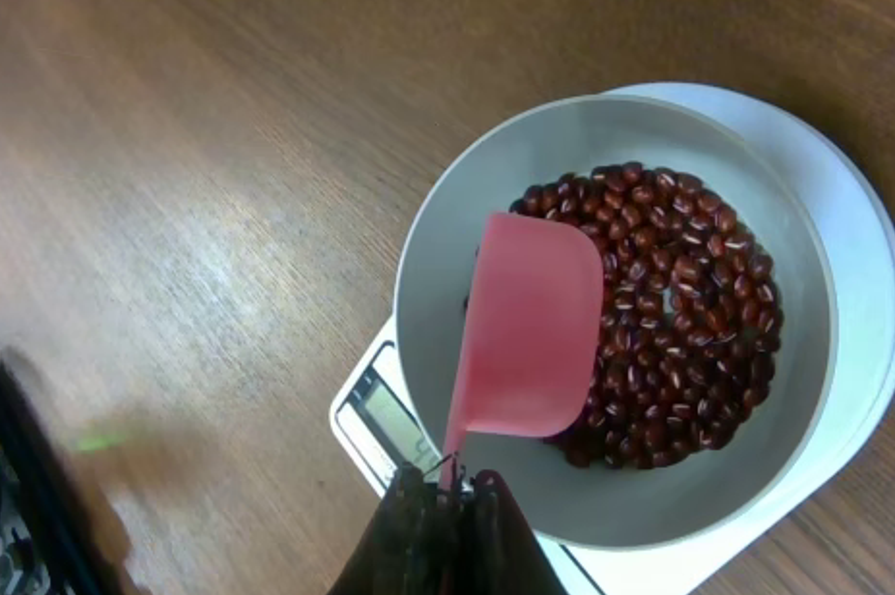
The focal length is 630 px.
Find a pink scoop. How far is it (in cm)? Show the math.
Position in the image: (536, 288)
Edges: (513, 435), (549, 223)
Apparent size = √((549 - 513)² + (435 - 223)²) = 215 px
Real size ≈ 4.2 cm
Depth = focal length · real size / apparent size = 630 · 4.2 / 215 = 12.3 cm
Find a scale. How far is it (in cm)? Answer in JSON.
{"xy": [623, 582], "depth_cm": 22.2}
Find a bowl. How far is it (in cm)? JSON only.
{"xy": [596, 507], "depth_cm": 18.0}
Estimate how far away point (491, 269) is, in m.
0.123
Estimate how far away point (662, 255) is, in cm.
19.2
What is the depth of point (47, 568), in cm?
39.7
